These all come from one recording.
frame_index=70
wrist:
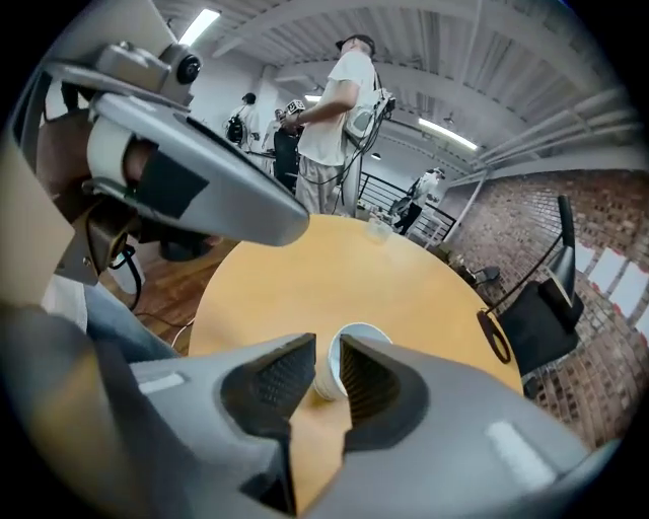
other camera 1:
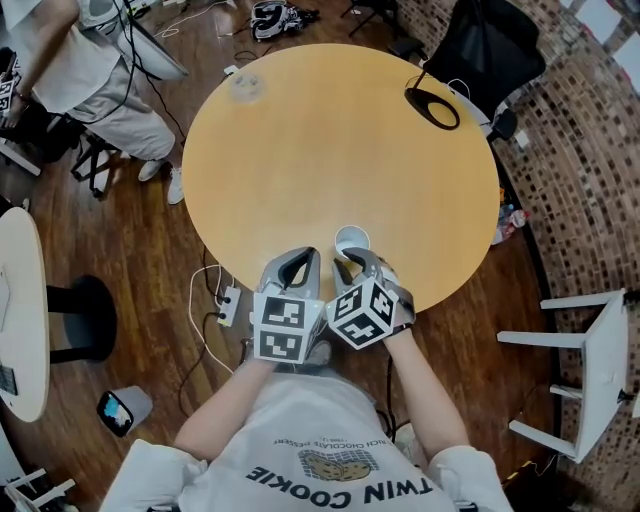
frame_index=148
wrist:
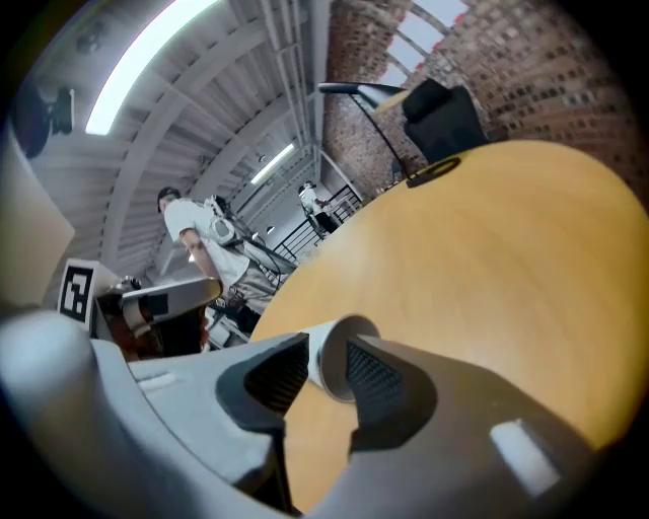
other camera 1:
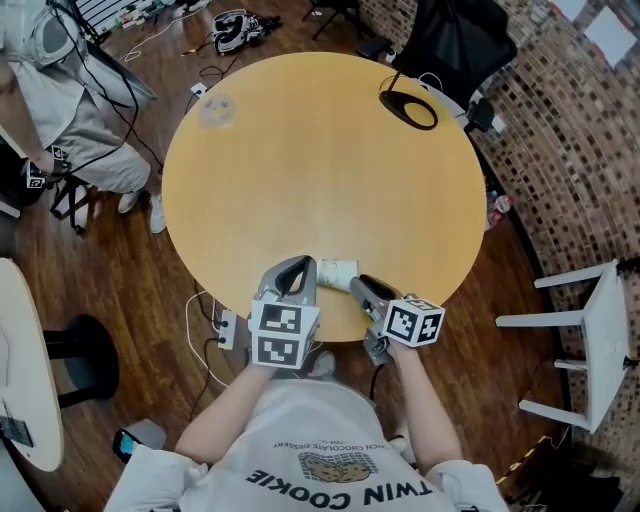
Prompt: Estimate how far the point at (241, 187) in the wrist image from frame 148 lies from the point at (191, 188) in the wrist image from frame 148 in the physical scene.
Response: 1.727 meters

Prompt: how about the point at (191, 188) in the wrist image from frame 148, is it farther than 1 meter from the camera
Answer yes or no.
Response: yes

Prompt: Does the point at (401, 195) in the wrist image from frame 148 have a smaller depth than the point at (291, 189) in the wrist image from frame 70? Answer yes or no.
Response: yes

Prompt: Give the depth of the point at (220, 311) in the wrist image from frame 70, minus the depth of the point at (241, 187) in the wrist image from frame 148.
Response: -3.748 meters

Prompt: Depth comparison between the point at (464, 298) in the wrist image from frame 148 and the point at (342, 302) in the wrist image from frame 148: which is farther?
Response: the point at (342, 302) in the wrist image from frame 148

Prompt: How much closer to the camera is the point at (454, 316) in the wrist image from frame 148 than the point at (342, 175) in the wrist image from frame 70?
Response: 0.782 meters

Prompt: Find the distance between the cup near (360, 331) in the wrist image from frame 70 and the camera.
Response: 0.163 meters

